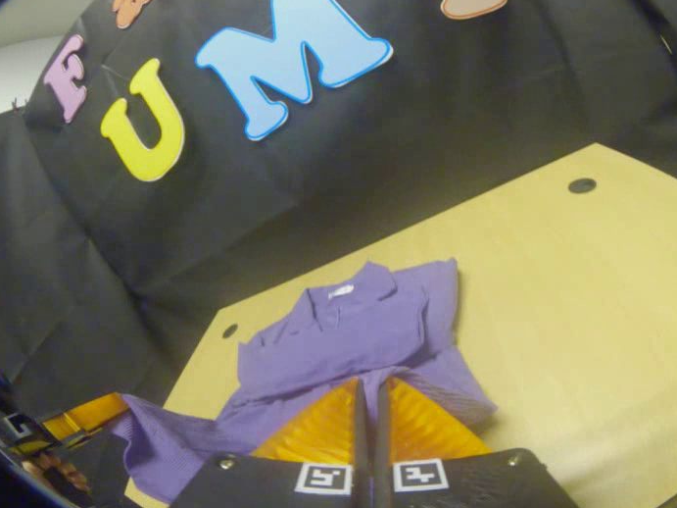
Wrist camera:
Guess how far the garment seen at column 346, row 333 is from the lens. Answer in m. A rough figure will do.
0.43 m
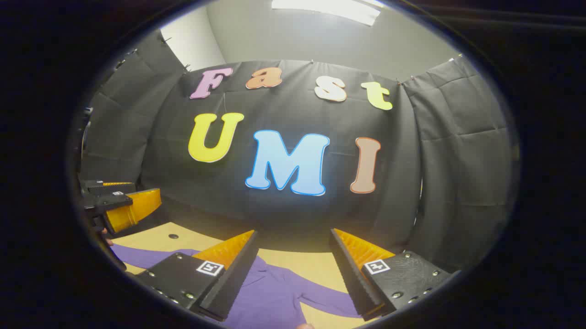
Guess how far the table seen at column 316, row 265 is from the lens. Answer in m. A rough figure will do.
0.49 m
